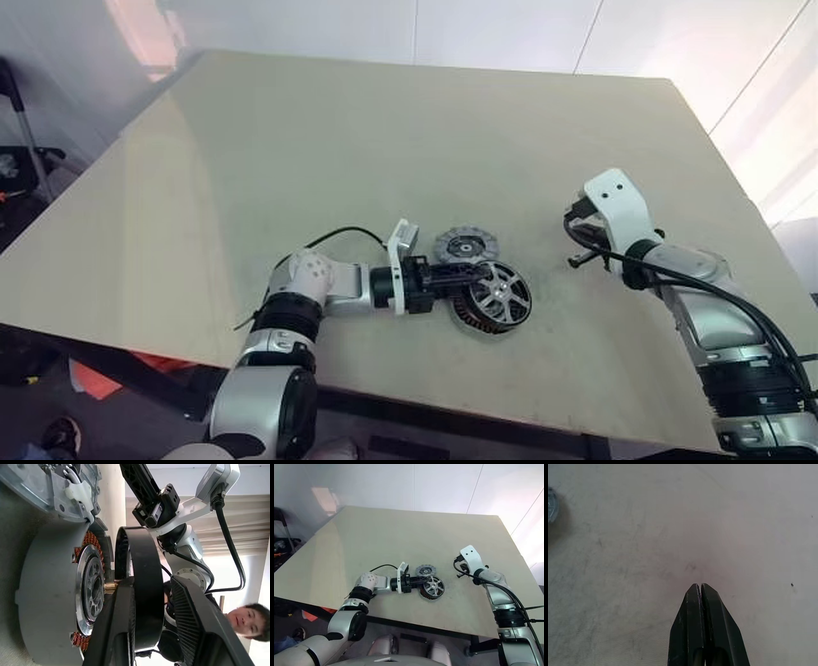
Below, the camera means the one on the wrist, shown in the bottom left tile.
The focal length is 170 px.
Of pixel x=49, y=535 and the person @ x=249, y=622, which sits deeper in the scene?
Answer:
person @ x=249, y=622
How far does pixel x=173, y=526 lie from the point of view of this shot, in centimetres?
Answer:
22.4
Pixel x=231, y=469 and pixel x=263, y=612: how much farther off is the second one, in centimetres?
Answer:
66.1
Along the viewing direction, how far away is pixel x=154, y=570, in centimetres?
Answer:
9.0
